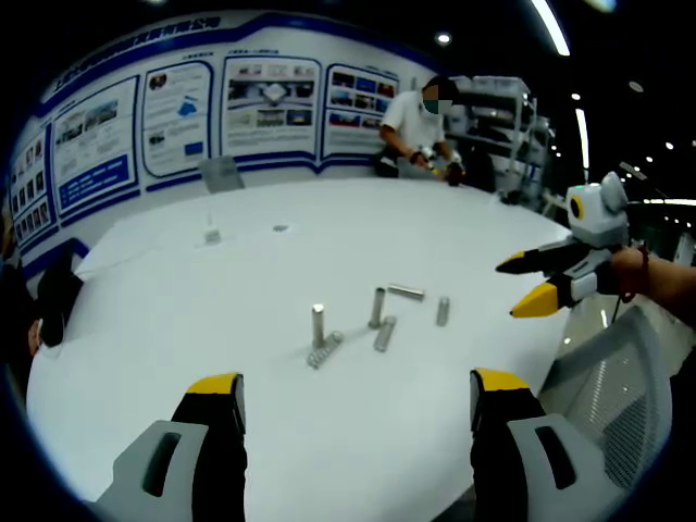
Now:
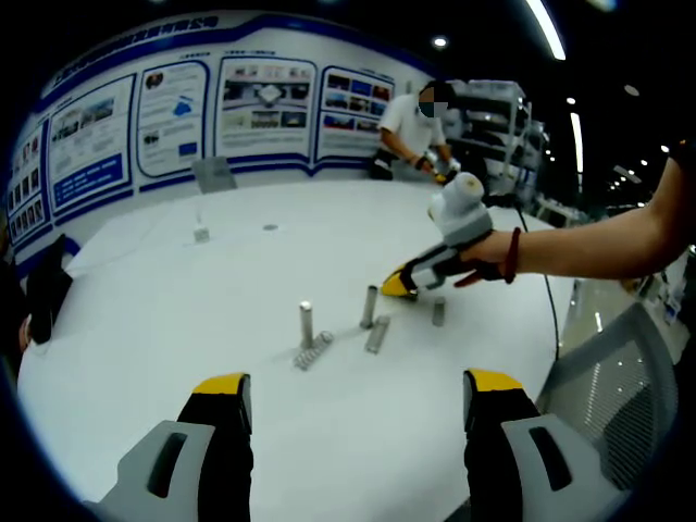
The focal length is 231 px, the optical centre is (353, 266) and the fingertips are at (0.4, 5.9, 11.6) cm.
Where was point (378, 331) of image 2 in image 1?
[386, 330]
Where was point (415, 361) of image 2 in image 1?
[422, 360]
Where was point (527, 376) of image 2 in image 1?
[530, 374]
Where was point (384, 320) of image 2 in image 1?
[391, 320]
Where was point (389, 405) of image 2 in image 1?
[396, 401]
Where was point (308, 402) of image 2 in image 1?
[319, 399]
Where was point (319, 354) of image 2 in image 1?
[329, 353]
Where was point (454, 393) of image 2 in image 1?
[460, 392]
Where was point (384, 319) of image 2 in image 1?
[391, 319]
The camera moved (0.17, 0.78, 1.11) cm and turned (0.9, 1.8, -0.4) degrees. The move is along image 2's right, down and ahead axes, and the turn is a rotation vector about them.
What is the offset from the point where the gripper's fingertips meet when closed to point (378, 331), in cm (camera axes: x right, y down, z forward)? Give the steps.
In image 1: (386, 330)
Lens distortion: small
With the camera's turn undone = (386, 330) rotated by (-0.9, -1.8, 0.4) degrees = (378, 334)
Parallax in y = 334 − 331 = 3 px, too small to triangulate
Depth by eye ≈ 26.5 cm
Right of the camera ≈ 3.1 cm
Down from the camera ≈ 7.7 cm
From the fingertips = (right, down, depth) − fingertips = (3.1, 7.7, 26.5) − (0.4, 5.9, 11.6) = (2.7, 1.8, 14.9) cm
Between the fingers? no
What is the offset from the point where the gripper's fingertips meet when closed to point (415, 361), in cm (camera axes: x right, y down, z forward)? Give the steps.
In image 1: (422, 360)
Lens distortion: small
With the camera's turn undone = (422, 360) rotated by (-0.9, -1.8, 0.4) degrees = (414, 364)
Parallax in y = 364 − 361 = 3 px, too small to triangulate
Depth by eye ≈ 23.6 cm
Right of the camera ≈ 7.0 cm
Down from the camera ≈ 10.7 cm
From the fingertips = (right, down, depth) − fingertips = (7.0, 10.7, 23.6) − (0.4, 5.9, 11.6) = (6.6, 4.8, 12.0) cm
Between the fingers? no
